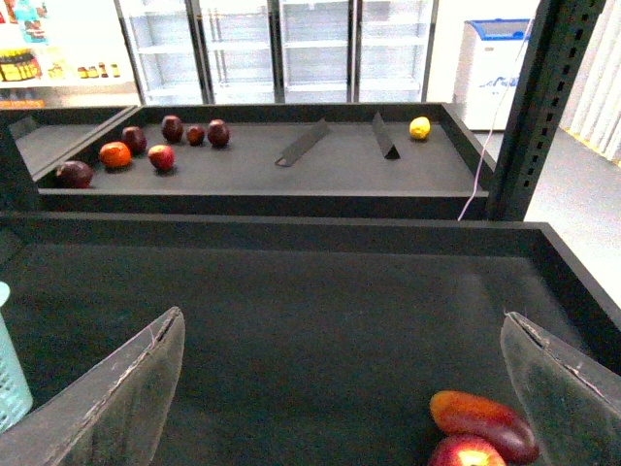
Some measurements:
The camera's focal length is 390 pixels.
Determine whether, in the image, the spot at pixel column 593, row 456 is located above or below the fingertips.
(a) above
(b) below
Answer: b
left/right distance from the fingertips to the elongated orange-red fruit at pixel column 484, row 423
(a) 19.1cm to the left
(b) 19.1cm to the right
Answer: b
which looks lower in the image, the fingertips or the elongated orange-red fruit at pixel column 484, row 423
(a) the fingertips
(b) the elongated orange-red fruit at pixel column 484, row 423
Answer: b
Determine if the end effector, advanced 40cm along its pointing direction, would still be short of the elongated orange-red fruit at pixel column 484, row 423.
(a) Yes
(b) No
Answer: b
